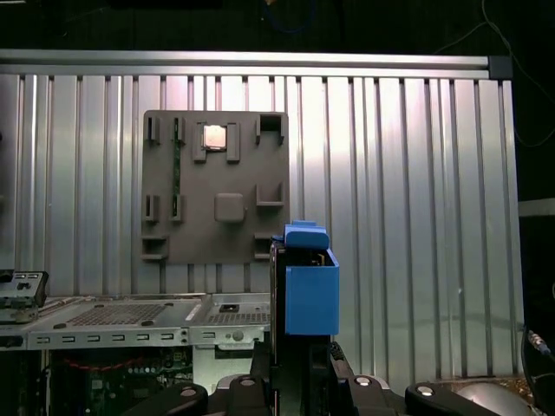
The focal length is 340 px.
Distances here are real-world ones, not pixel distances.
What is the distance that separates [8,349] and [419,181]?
52.6cm

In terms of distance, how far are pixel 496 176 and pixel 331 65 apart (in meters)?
0.303

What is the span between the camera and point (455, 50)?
1.400 meters

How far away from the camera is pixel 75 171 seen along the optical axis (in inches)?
18.96

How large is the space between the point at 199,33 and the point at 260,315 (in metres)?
1.262

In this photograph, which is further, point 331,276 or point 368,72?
point 368,72

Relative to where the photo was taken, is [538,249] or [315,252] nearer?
[315,252]

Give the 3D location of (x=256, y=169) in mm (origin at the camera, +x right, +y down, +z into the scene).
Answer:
(-31, -61, 490)

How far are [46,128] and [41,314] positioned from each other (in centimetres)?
26.7

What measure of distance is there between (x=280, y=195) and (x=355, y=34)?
1.172 meters

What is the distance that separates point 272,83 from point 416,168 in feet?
0.821

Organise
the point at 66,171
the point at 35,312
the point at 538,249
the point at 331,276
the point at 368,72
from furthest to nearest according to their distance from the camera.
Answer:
the point at 538,249
the point at 368,72
the point at 66,171
the point at 35,312
the point at 331,276

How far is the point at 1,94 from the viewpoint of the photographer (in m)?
0.481

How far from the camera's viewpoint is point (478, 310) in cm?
50.9

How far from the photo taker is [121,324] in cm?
32.3

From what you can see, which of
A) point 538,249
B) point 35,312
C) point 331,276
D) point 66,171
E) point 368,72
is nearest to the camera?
point 331,276

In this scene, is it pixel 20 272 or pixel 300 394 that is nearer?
pixel 300 394

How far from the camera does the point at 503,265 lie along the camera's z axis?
51.3 centimetres

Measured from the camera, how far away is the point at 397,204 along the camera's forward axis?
50.8 cm

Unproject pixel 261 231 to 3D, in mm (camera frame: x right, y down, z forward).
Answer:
(-23, 28, 486)

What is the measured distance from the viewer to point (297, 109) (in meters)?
0.510

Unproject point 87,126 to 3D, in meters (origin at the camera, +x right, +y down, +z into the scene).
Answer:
(-0.273, -0.122, 0.486)

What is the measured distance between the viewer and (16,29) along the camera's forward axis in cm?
128.7
